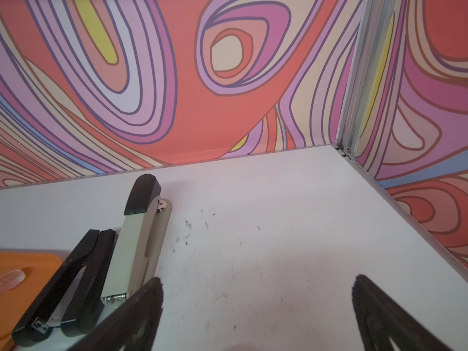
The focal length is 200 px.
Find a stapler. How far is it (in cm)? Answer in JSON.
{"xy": [147, 212], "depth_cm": 23.8}
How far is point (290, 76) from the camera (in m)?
0.395
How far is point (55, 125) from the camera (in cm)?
36.3
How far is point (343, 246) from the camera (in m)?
0.249
